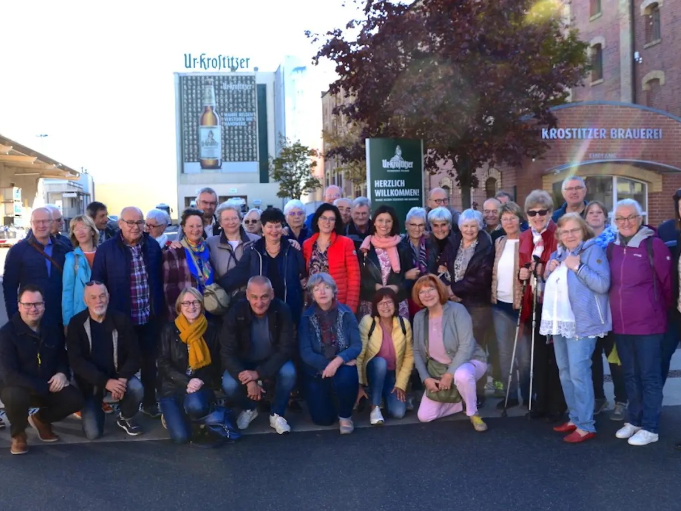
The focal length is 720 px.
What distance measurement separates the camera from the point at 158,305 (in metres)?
6.45

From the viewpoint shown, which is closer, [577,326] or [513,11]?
[577,326]

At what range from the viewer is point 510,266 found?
650cm

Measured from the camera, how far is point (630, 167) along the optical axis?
58.8 ft

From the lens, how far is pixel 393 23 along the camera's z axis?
13770 millimetres

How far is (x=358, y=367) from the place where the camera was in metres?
6.42

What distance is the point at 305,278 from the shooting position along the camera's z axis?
22.5 feet

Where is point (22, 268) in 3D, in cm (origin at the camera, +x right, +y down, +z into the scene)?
(-283, 11, 627)

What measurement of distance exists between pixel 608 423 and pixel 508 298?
1.33 meters

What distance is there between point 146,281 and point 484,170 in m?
16.7

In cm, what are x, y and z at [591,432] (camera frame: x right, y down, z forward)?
(194, 137, 565)

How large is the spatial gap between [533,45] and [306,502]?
11773 millimetres

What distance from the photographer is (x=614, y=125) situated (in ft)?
58.2

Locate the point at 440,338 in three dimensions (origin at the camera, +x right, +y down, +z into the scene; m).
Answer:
(0.88, 0.73, 6.38)

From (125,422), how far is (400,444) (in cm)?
230

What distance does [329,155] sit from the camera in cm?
1721

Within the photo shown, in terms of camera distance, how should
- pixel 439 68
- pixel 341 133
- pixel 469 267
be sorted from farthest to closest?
1. pixel 341 133
2. pixel 439 68
3. pixel 469 267

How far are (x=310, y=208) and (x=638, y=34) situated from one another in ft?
51.8

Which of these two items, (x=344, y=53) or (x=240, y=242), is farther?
(x=344, y=53)

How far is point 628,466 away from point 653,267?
1.46 metres

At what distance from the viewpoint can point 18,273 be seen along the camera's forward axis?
20.6 ft

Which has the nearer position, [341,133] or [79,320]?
[79,320]

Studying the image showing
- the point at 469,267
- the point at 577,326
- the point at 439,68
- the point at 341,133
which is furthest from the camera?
the point at 341,133
